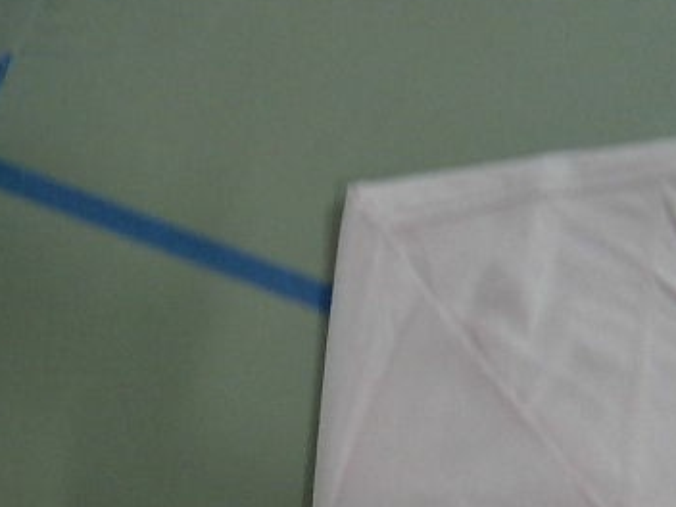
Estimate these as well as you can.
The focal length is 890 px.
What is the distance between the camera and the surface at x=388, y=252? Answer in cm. 31.0 cm
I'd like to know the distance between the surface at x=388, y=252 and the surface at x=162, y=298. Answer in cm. 7.9 cm
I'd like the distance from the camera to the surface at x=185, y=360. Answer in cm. 29.0 cm
